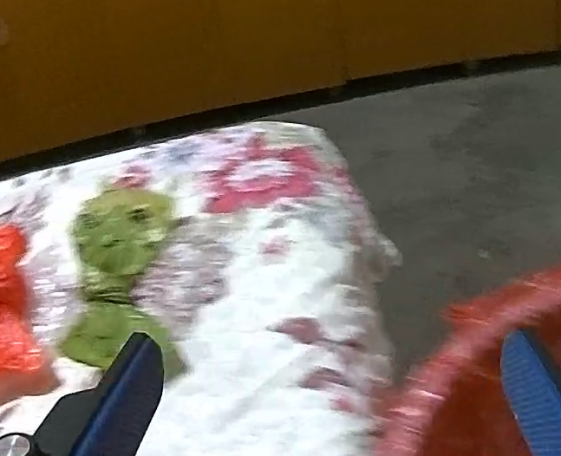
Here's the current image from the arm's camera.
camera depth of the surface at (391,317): 1.00 m
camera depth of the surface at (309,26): 1.62 m
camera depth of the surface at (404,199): 1.29 m
